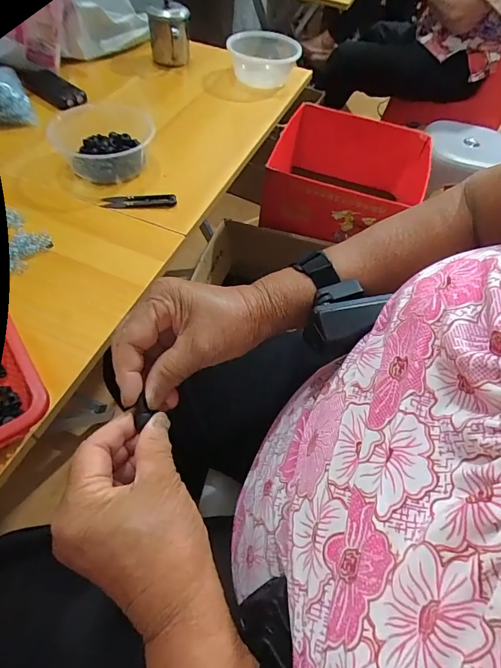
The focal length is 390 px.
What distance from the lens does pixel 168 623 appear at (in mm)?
194

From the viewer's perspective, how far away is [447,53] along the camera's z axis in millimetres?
1202

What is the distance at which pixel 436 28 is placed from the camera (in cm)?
118.7

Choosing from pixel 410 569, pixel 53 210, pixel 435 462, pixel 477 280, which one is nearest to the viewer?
pixel 410 569

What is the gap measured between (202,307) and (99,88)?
0.726m

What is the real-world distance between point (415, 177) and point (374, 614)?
123.7cm

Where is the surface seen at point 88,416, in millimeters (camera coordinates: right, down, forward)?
(-321, 163, 768)

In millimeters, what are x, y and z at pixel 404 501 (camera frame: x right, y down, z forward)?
(66, 71, 165)

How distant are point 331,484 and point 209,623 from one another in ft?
0.301

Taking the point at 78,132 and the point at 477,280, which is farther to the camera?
the point at 78,132

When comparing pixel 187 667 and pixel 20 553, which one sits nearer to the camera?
pixel 187 667

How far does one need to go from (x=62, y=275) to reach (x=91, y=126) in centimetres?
27.3

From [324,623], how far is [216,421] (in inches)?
11.92

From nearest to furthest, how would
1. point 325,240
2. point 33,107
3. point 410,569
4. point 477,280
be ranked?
point 410,569 < point 477,280 < point 33,107 < point 325,240

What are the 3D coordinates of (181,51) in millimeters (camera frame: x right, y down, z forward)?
(-134, -551, 756)

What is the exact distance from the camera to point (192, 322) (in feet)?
0.873

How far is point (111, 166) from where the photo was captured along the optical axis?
54.4cm

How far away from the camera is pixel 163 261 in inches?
19.13

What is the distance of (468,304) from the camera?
7.20 inches

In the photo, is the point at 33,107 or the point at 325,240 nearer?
the point at 33,107

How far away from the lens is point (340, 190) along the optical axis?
2.805 ft

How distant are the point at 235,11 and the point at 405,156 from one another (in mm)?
800

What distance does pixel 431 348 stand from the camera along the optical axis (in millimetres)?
189
